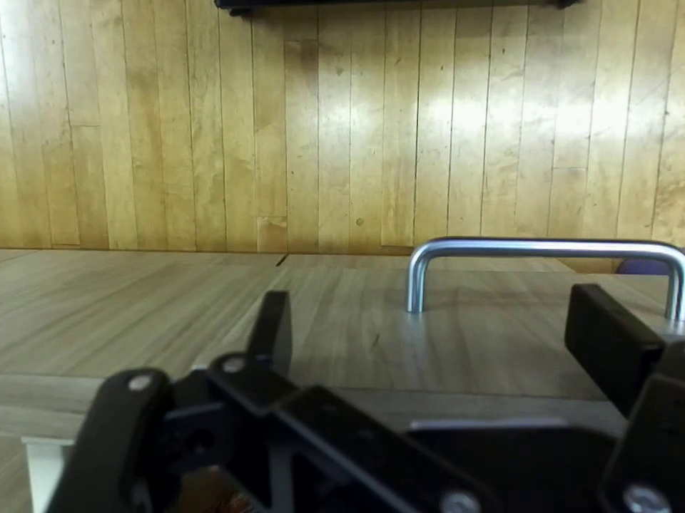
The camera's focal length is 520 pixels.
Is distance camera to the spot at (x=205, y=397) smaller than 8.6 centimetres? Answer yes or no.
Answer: no
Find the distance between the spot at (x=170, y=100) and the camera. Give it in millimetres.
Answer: 942 millimetres
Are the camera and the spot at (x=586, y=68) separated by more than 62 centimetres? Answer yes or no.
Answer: yes
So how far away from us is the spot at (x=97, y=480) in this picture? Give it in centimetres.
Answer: 8.2 centimetres
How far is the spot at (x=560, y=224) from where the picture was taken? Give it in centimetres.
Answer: 93.2 centimetres
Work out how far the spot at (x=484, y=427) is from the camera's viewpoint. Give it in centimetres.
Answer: 9.9 centimetres
